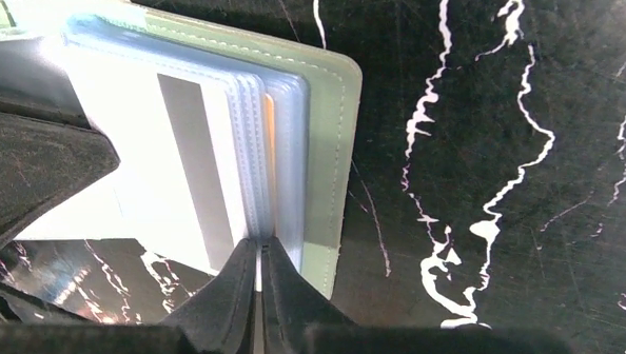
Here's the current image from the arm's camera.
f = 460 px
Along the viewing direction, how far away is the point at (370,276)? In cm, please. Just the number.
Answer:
15.9
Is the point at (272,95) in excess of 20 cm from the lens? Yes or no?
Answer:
no
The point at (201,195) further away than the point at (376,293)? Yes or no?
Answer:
no
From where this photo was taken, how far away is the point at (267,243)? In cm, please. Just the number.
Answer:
13.5
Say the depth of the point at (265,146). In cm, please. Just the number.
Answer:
11.7
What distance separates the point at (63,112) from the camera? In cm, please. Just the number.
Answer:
13.3
